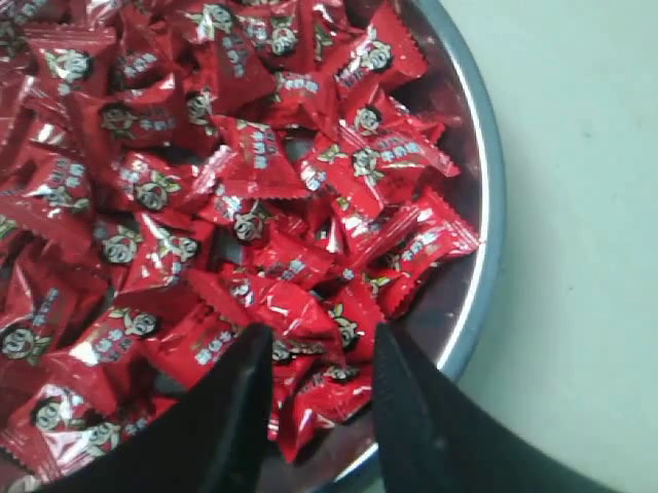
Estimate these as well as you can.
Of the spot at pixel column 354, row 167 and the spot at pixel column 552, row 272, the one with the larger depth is the spot at pixel column 552, row 272.
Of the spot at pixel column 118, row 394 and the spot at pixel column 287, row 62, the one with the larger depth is the spot at pixel column 287, row 62.
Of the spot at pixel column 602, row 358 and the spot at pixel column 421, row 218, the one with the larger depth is the spot at pixel column 602, row 358.
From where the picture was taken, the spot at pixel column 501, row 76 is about 8.9 inches away.
